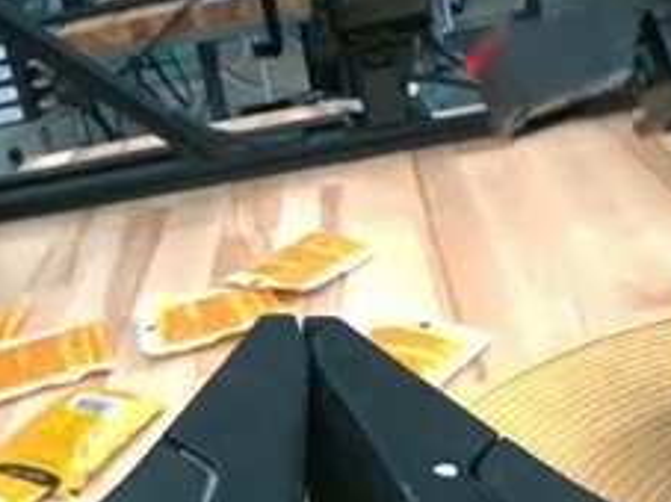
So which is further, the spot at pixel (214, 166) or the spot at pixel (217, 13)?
the spot at pixel (217, 13)
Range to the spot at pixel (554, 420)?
40.9 centimeters
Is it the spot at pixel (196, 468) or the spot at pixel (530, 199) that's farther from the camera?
the spot at pixel (530, 199)
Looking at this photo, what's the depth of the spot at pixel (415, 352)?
47.4 centimeters
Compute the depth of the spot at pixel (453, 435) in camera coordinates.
7.7 centimeters
